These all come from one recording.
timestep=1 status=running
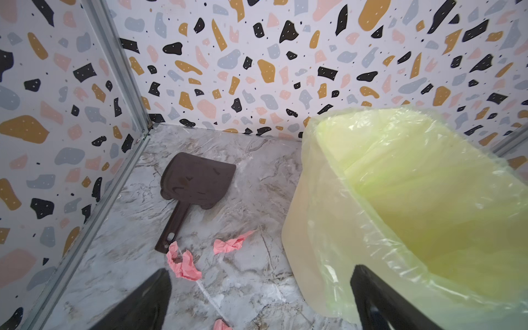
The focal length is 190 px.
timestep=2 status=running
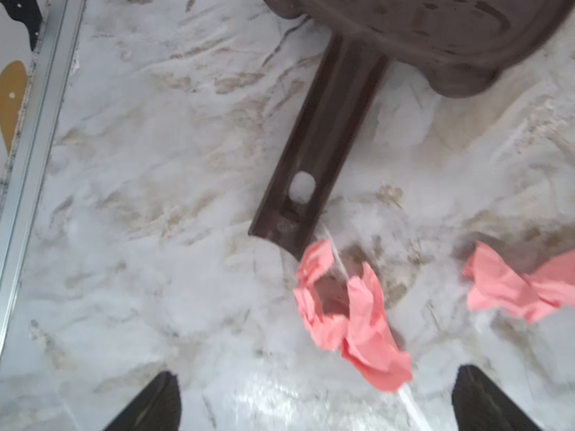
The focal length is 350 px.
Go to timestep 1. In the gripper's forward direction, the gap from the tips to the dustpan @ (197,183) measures three hundred forty millimetres.
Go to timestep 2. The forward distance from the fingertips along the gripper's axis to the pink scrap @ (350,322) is sixty-three millimetres.
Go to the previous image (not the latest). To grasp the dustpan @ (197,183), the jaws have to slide left.
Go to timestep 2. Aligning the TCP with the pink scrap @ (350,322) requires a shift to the right.
